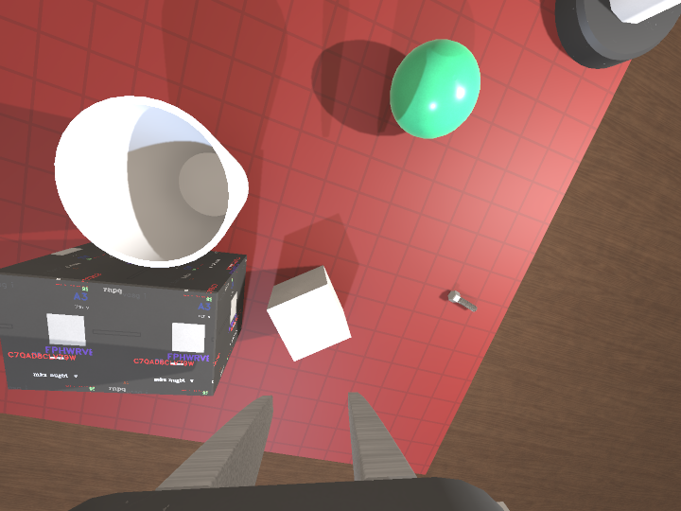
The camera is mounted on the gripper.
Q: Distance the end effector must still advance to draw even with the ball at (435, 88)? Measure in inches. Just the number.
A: 1.5
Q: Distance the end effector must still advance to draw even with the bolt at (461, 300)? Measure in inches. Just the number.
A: 5.1
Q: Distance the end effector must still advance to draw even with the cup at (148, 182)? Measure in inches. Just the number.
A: 2.2
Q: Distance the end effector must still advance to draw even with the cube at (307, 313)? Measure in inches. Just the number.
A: 3.1
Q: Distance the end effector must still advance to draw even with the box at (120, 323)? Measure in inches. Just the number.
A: 1.2
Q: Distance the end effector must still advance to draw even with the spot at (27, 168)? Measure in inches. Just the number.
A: 3.2
